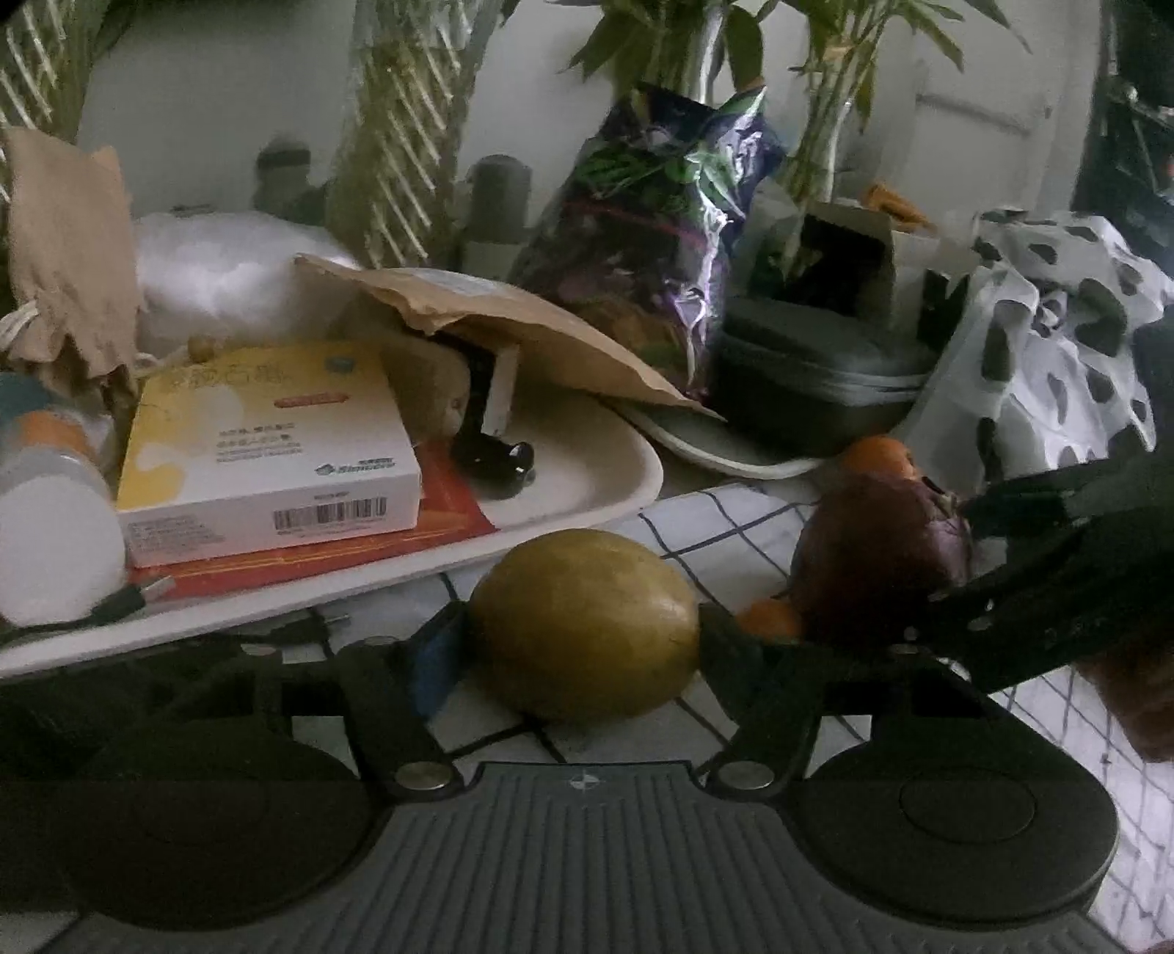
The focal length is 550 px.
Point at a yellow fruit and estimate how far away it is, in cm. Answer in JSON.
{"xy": [583, 624], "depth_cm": 12.3}
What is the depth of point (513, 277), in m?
0.32
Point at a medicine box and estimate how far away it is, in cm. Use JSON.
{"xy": [271, 447], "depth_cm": 16.3}
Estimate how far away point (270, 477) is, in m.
0.15
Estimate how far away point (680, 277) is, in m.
0.28
